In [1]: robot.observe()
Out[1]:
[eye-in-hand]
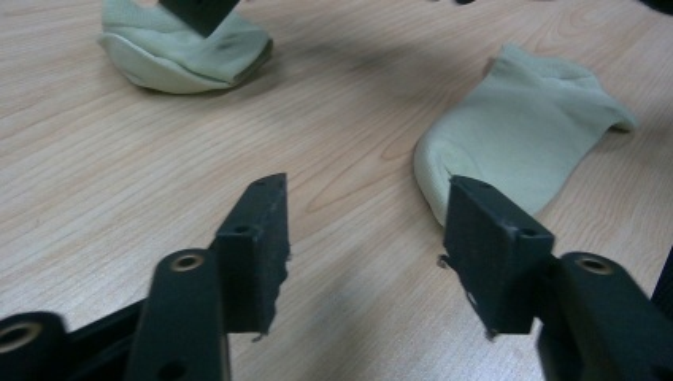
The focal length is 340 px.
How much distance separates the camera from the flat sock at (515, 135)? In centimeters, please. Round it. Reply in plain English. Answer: Maybe 19 cm.
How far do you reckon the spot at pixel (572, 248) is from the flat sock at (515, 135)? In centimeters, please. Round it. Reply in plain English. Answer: The distance is about 7 cm.
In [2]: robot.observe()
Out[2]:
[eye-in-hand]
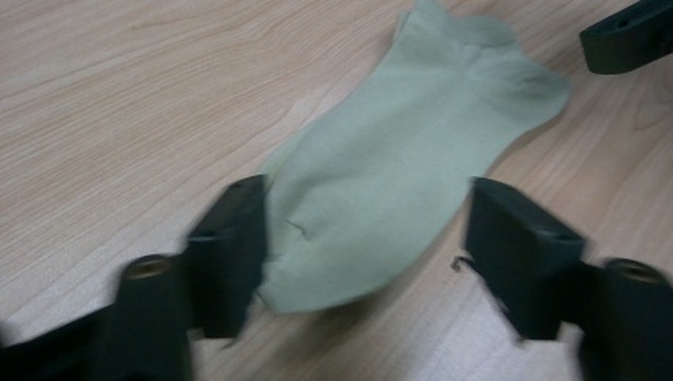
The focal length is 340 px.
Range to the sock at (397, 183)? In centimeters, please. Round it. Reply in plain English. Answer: 15 cm.
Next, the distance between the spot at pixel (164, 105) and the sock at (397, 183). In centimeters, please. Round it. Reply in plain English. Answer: 12 cm
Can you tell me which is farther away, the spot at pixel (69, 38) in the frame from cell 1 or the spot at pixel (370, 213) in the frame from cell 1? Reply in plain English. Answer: The spot at pixel (69, 38) in the frame from cell 1 is deeper.
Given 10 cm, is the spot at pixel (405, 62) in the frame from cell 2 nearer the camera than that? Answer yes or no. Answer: No.
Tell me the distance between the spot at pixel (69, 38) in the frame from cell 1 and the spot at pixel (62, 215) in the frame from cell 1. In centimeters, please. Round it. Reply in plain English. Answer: It's about 13 cm.
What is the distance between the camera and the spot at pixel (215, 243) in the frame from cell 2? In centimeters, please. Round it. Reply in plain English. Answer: Somewhere near 7 cm.
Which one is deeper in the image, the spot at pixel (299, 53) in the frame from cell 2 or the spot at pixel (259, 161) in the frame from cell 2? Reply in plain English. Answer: It would be the spot at pixel (299, 53) in the frame from cell 2.
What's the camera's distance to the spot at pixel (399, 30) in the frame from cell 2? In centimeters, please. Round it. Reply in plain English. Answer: About 18 cm from the camera.
